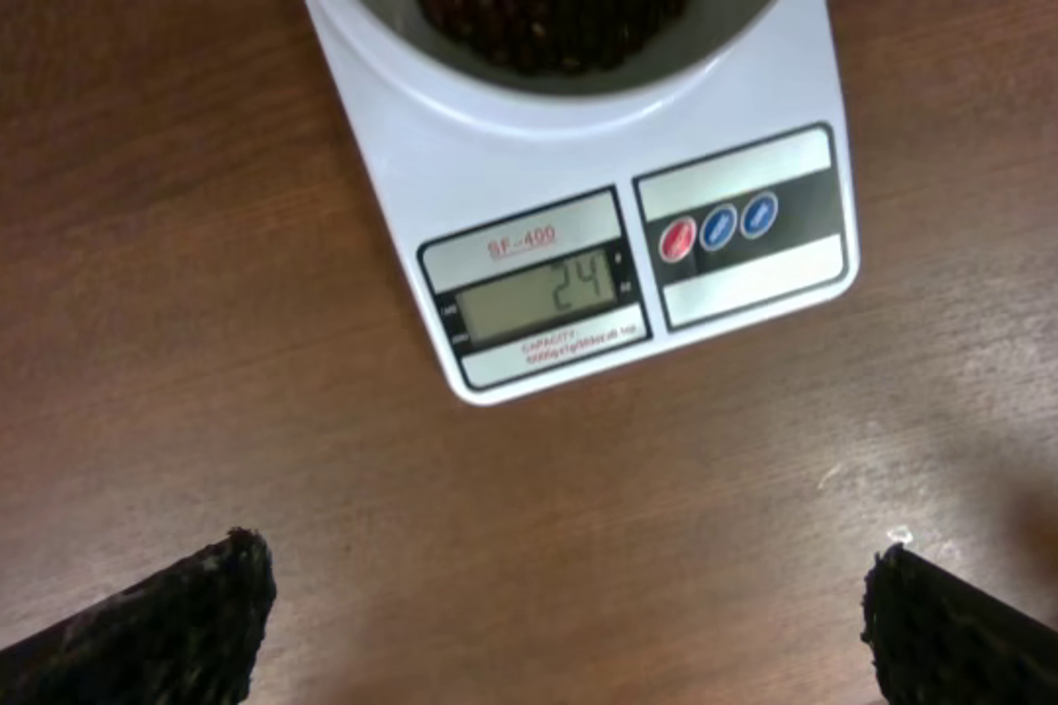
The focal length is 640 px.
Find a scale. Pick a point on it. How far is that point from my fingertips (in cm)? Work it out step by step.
Where the fingertips would meet: pixel (575, 579), depth ≈ 9.5 cm
Scale: pixel (622, 214), depth ≈ 21.0 cm
Forward = object depth - fingertip depth = 21.0 - 9.5 = 11.5 cm
Right of the fingertips ≈ 1.4 cm
Down from the fingertips ≈ -8.0 cm
Straight-line distance = √(forward² + right² + down²) = √(11.5² + 1.4² + (-8.0)²) = 14.1 cm
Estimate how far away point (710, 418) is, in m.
0.25
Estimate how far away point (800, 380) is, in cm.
25.3
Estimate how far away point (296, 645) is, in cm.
26.2
